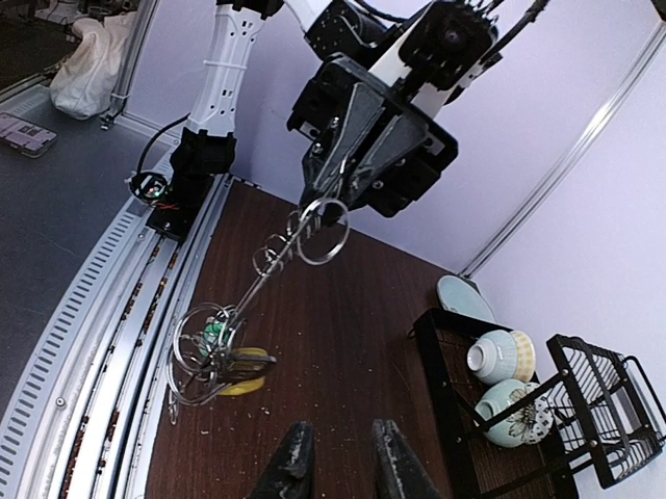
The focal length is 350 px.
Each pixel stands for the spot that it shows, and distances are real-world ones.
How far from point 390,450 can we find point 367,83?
0.579 feet

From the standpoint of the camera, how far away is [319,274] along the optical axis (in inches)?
24.87

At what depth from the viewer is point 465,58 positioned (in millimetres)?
150

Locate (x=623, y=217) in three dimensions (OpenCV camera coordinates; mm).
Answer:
(626, -62, 594)

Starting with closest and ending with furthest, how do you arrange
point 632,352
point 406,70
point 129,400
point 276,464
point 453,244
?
point 276,464 < point 406,70 < point 129,400 < point 632,352 < point 453,244

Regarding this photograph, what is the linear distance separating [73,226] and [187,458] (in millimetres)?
354

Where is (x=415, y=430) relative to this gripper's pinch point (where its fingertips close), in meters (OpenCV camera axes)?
(0.117, 0.226, 0.385)

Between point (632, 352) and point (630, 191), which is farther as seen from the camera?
point (630, 191)

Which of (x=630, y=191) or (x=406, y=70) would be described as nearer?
(x=406, y=70)

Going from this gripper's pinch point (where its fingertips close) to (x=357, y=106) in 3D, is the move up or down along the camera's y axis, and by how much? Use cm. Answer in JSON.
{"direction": "up", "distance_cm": 12.7}

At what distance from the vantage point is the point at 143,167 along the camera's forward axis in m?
0.581

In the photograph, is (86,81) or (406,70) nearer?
(406,70)

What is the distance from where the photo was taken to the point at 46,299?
320mm

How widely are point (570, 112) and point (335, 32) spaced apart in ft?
2.428

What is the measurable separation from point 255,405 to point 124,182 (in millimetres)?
428

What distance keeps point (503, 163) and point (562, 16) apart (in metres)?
0.396

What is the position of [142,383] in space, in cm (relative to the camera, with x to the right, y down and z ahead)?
(-21.9, 15.4, 33.5)

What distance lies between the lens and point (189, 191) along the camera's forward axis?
1.779 ft

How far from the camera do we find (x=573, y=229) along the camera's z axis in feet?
2.345

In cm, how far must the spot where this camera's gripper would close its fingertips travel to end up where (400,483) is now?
3.4

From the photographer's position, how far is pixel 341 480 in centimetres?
36.7

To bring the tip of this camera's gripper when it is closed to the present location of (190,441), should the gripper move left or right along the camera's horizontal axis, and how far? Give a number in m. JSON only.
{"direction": "left", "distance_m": 0.159}

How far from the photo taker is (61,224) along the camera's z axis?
0.399m

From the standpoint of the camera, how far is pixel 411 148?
0.586ft

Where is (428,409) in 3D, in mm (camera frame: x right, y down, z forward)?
(149, 266, 523)

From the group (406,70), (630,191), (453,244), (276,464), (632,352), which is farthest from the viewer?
(453,244)

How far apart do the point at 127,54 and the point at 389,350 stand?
2.543 feet
